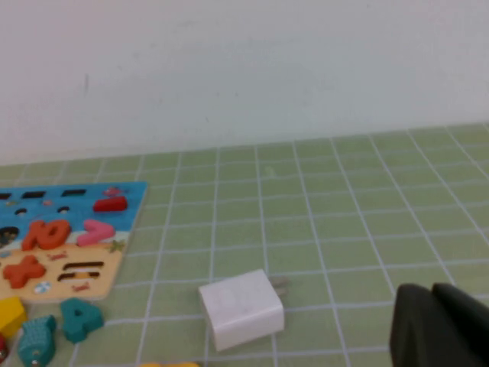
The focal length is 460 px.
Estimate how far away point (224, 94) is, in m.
0.59
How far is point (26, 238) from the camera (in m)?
0.47
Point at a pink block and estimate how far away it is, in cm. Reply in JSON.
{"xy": [99, 231], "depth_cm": 47.2}
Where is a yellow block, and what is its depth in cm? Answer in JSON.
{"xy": [12, 313], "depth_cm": 38.0}
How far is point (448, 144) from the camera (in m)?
0.60
